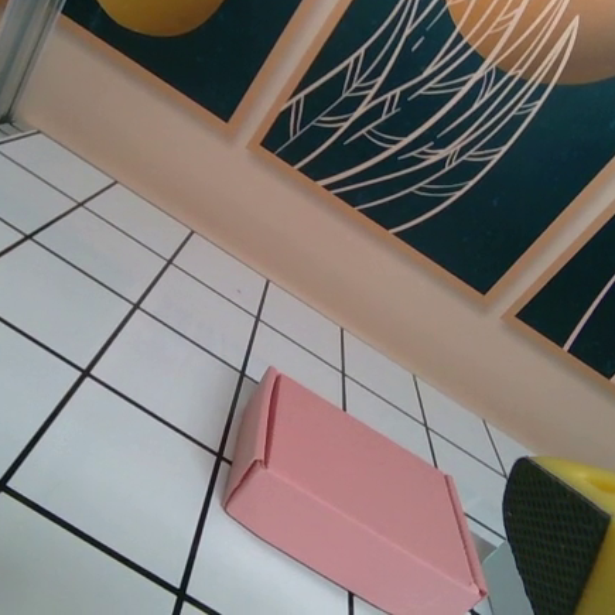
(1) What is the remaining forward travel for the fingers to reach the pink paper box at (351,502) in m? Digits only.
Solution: 0.159
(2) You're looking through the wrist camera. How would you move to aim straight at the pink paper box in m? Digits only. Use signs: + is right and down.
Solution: (+0.068, +0.183)
